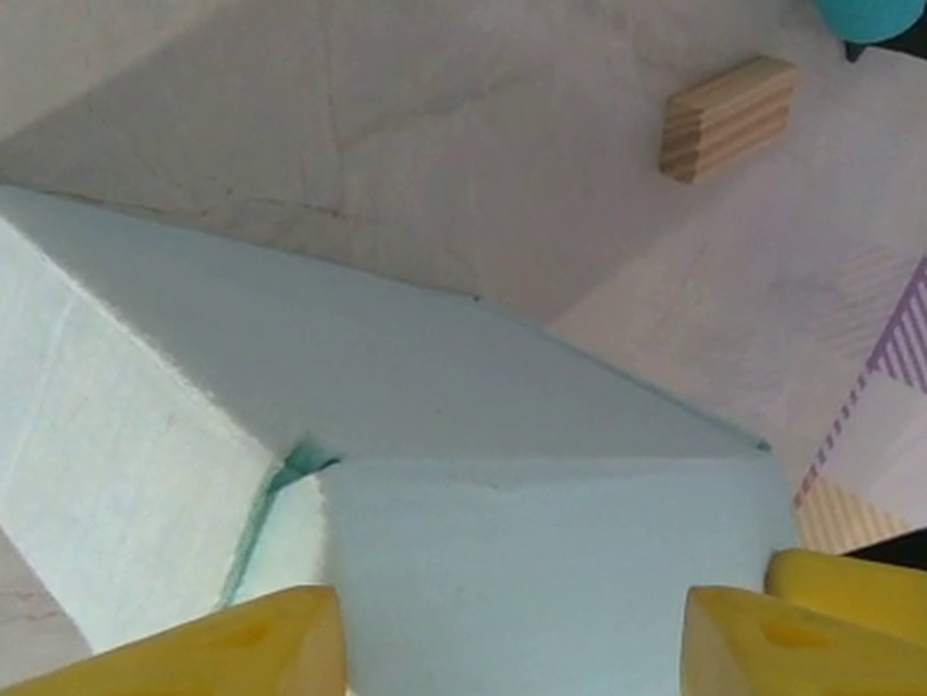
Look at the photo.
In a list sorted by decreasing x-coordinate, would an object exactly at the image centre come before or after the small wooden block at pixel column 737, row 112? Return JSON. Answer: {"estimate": "after"}
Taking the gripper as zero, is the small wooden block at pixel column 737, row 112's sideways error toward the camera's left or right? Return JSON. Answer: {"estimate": "right"}
